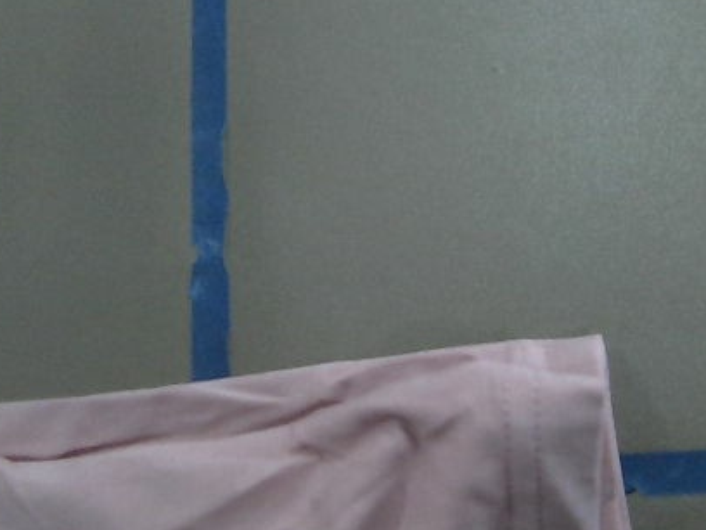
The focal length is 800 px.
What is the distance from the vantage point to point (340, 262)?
205 millimetres

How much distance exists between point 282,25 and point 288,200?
0.173ft

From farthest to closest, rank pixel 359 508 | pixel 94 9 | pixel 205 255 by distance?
1. pixel 94 9
2. pixel 205 255
3. pixel 359 508

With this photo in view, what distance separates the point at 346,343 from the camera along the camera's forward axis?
198mm

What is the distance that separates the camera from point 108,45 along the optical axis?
0.748ft

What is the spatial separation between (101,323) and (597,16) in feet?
0.511

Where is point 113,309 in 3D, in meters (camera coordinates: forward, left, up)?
(0.205, 0.061, -0.011)

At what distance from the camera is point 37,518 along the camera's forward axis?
19.0 cm

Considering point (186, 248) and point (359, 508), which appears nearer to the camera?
point (359, 508)

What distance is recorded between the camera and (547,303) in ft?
0.646

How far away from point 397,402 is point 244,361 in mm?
39

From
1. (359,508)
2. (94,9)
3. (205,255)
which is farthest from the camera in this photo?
(94,9)

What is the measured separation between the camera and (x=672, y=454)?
0.183 metres

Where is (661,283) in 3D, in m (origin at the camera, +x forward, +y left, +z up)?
(0.196, -0.076, -0.004)

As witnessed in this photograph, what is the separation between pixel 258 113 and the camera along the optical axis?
0.218 metres

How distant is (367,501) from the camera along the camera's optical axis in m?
0.185

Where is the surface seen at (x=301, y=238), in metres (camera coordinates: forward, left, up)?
(0.207, 0.013, 0.007)

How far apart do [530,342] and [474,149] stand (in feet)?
0.174

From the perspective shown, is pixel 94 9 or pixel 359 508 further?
pixel 94 9

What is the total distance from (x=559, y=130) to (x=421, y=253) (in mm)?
50

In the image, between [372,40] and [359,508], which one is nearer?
[359,508]

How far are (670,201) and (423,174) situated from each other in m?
0.063

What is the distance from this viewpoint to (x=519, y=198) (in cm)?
20.6
